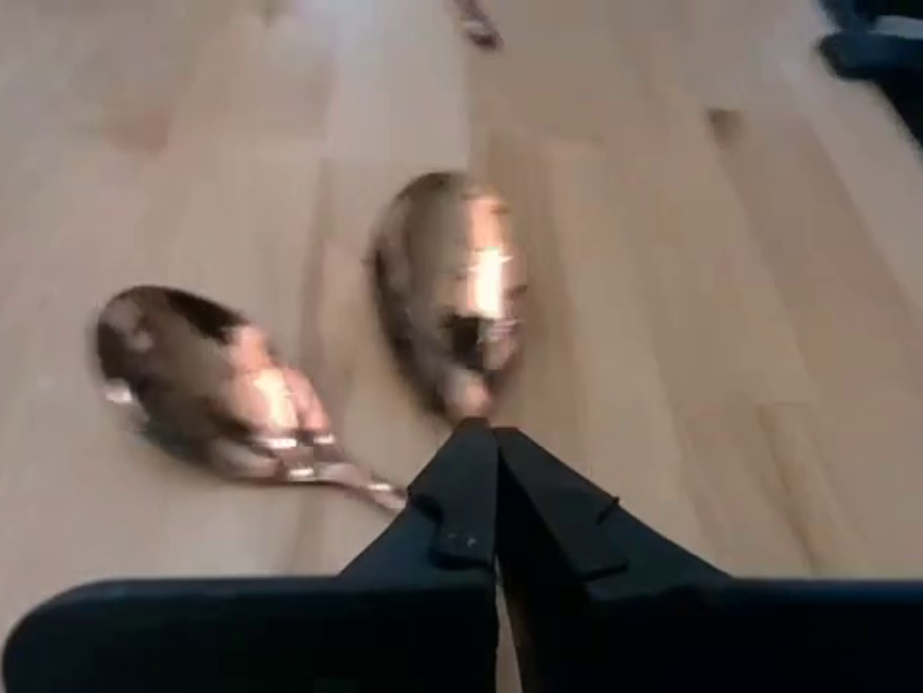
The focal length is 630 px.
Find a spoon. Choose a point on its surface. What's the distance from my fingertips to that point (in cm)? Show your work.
Where the fingertips would meet: at (499, 461), depth: about 11.0 cm
Spoon: at (199, 378), depth: about 12.6 cm
Forward = object depth - fingertip depth = 12.6 - 11.0 = 1.6 cm
Right of the fingertips: about -5.9 cm
Down from the fingertips: about -1.4 cm
Total distance = sqrt(forward^2 + right^2 + down^2) = sqrt(1.6^2 + (-5.9)^2 + (-1.4)^2) = 6.3 cm
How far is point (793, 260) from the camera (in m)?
0.197
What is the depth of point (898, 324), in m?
0.187
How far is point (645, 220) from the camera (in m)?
0.197
